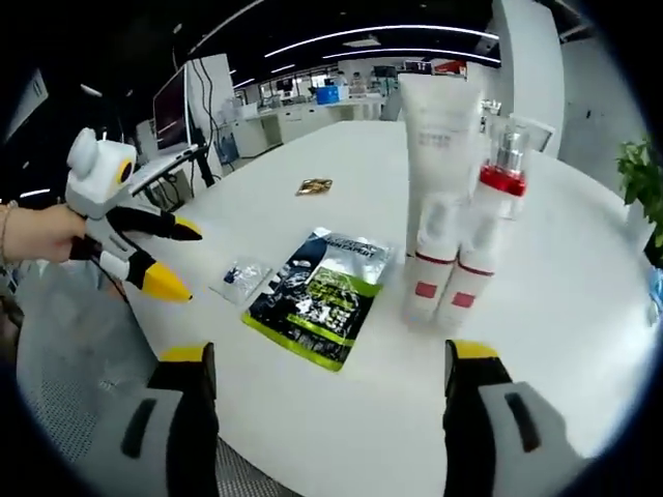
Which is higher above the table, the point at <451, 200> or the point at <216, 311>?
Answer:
point at <451, 200>
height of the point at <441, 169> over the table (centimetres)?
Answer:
12.0
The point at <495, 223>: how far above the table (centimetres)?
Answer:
11.2
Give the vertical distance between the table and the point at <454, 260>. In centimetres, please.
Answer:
8.2
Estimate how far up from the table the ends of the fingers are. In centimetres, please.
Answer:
5.0
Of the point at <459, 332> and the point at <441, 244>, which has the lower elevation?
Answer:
point at <459, 332>
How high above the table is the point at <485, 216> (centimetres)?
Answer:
11.4
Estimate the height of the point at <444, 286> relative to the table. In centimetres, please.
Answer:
5.9
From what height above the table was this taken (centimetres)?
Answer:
17.6
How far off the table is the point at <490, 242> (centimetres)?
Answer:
10.1
